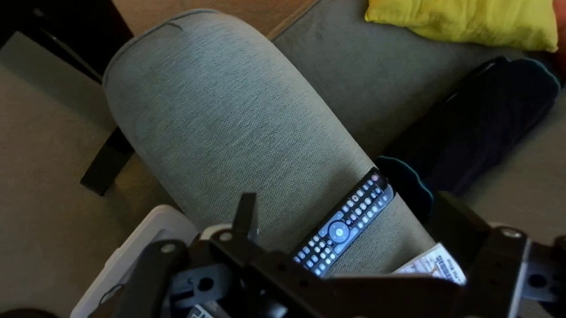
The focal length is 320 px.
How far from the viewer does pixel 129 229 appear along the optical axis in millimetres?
1020

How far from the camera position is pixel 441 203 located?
14.9cm

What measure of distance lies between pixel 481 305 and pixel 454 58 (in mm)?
800

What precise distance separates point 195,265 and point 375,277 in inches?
2.33

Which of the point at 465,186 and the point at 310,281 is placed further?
the point at 465,186

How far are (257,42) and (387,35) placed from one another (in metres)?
0.387

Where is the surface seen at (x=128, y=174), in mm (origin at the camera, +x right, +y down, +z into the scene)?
(-496, 42, 1026)

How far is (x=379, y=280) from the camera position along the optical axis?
0.095 meters

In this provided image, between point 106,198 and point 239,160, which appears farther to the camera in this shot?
point 106,198

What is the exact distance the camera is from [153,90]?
1.399 ft

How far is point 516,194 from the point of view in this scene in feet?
1.878

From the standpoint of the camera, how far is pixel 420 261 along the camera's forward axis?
42.5 cm

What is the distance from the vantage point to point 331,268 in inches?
16.50

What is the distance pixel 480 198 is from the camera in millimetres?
603

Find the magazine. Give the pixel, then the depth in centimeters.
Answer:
(435,264), 42.5 centimeters

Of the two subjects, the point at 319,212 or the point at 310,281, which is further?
the point at 319,212

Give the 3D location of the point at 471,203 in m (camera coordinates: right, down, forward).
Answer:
(0.348, 0.079, 0.606)

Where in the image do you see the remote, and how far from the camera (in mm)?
[339, 232], 399 mm

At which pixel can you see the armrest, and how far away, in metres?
[234,119], 0.427 metres

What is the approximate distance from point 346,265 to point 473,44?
2.051 ft
